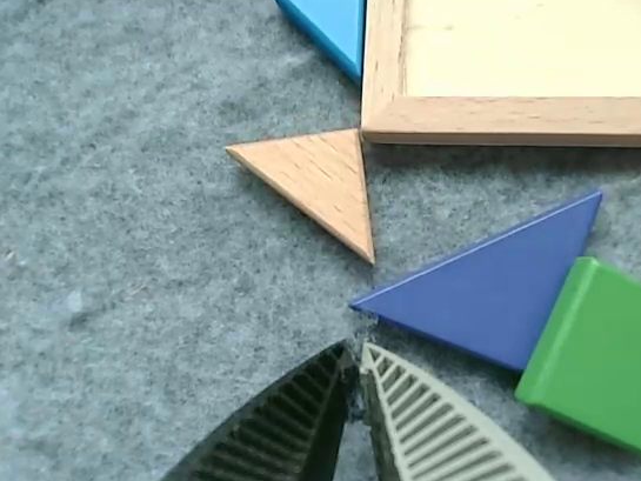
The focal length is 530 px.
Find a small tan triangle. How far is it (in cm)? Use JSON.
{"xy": [314, 169], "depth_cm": 13.3}
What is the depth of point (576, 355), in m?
0.117
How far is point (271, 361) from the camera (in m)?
0.139
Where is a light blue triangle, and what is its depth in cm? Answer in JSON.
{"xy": [333, 17], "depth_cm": 13.6}
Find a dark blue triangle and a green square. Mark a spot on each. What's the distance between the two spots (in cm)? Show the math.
Dark blue triangle: at (485, 299), depth ≈ 12.6 cm
Green square: at (613, 368), depth ≈ 11.8 cm
Gap across the image ≈ 3.1 cm
Depth gap = 12.6 − 11.8 = 0.8 cm
Straight-line distance = √(gap across the image² + depth gap²) = √(3.1² + 0.8²) = 3.2 cm
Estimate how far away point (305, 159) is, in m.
0.133
